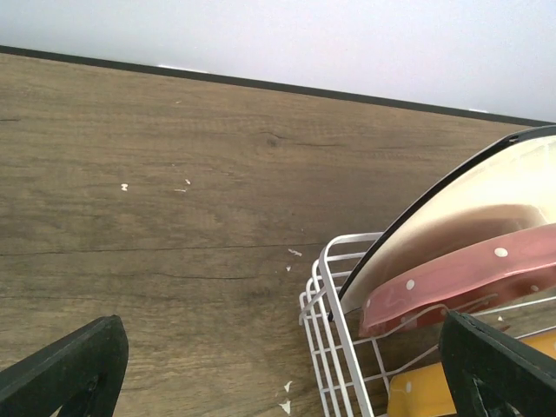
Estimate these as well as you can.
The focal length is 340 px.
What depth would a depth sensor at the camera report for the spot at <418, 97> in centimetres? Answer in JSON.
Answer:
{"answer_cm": 57.5}
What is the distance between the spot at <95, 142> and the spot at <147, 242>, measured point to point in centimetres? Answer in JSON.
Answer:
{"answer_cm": 12.4}
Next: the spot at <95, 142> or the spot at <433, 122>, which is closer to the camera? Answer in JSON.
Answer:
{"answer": "spot at <95, 142>"}
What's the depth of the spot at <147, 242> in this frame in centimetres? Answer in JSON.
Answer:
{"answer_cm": 31.4}
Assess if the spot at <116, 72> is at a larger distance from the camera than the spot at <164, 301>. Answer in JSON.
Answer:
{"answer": true}
